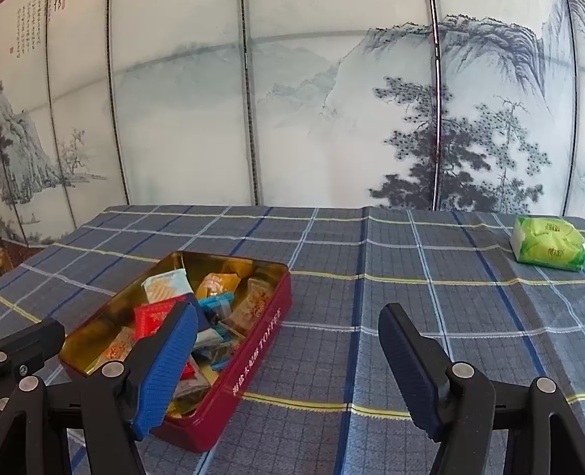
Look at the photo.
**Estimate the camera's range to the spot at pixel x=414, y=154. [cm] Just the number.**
73.9

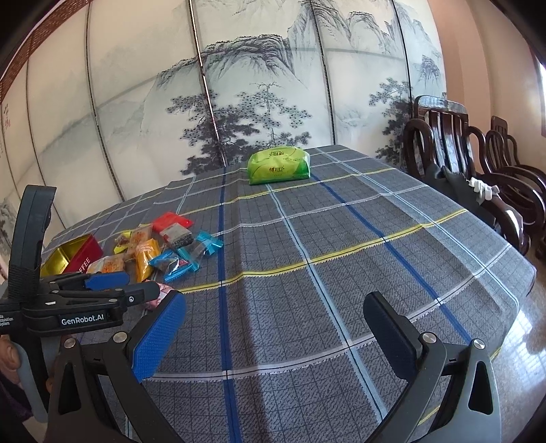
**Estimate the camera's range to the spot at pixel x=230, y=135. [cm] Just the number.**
73.0

